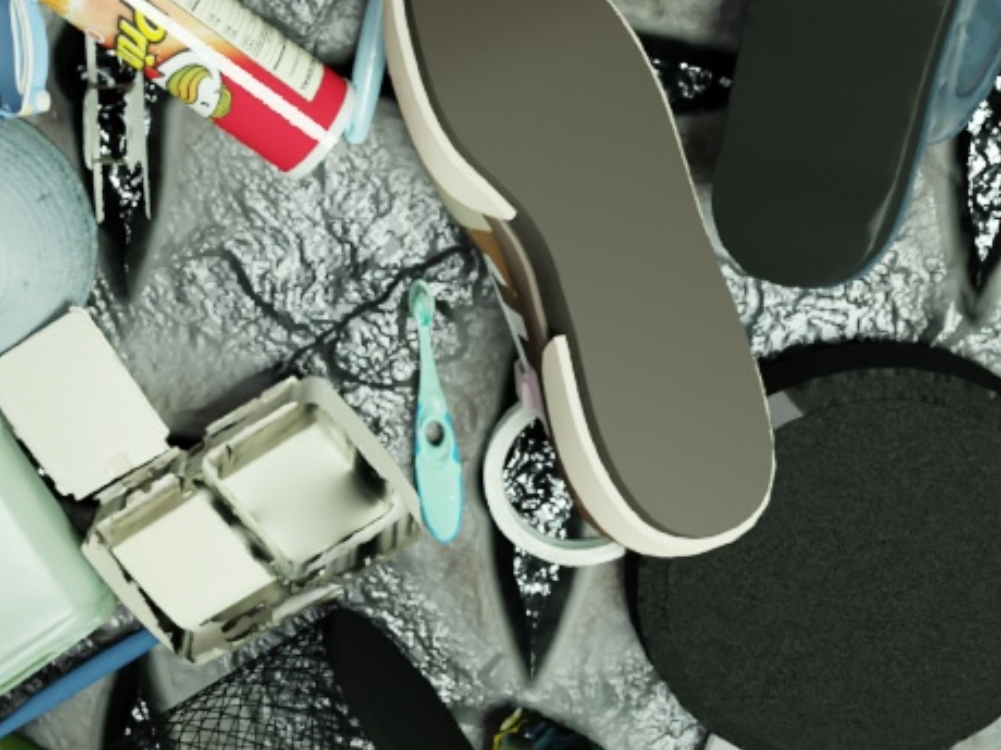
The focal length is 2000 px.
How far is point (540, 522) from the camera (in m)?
0.959
